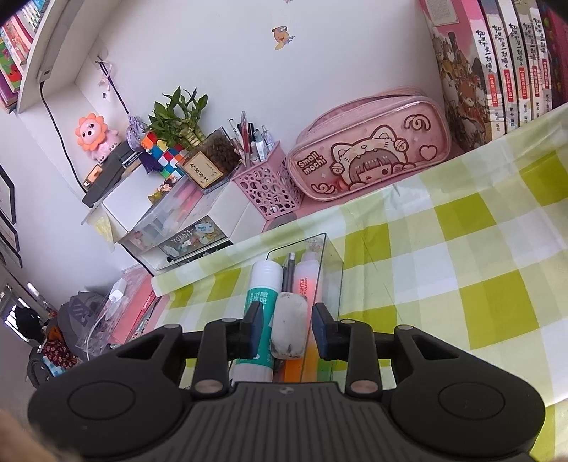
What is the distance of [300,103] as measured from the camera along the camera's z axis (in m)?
0.372

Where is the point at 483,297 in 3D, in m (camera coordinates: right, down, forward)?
(0.152, 0.038, 0.159)

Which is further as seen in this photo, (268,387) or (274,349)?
(274,349)

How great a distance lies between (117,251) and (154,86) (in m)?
0.591

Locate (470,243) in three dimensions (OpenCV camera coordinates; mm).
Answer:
(167, -4, 198)

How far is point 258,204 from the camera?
1.457 feet

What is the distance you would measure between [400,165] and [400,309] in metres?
0.199

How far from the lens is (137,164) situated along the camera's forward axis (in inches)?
16.27

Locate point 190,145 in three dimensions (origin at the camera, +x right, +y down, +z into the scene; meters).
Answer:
(-0.161, -0.172, 0.407)

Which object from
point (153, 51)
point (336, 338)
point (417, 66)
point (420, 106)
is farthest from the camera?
point (153, 51)

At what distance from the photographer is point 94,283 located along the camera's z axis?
1.024 m

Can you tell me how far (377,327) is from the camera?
0.670ft

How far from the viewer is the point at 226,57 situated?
1.090ft

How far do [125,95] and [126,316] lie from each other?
54.3 cm

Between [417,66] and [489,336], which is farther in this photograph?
[417,66]

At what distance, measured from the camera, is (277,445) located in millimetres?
40

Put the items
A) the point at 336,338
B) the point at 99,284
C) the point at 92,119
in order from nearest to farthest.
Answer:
the point at 336,338 < the point at 92,119 < the point at 99,284

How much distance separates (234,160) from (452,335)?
40.7 centimetres

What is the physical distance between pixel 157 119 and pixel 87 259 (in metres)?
0.856

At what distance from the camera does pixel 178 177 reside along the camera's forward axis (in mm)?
438

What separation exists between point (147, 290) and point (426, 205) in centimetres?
69.7

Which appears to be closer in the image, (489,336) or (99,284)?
(489,336)

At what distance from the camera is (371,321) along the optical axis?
211 mm
